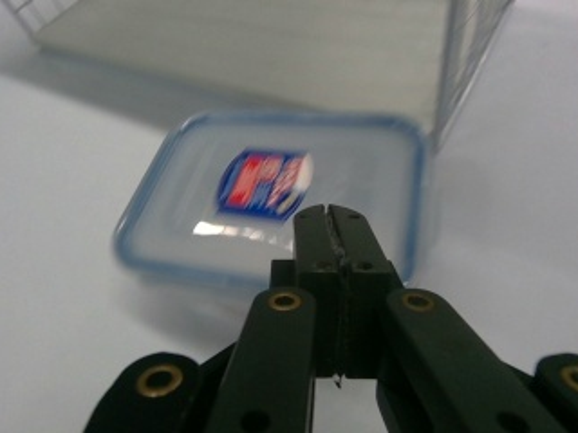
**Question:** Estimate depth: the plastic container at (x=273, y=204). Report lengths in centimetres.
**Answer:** The plastic container at (x=273, y=204) sits about 15.9 centimetres away.

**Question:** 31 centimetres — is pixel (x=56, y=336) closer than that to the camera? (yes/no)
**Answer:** yes

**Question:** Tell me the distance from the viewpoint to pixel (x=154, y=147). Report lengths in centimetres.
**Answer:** Depth: 27.4 centimetres.

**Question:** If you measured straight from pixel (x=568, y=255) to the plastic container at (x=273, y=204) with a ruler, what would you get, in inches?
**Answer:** They're about 5.3 inches apart.

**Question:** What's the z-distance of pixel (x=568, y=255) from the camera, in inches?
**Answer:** 6.9 inches or so.

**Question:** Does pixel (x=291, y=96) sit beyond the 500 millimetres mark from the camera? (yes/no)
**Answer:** no

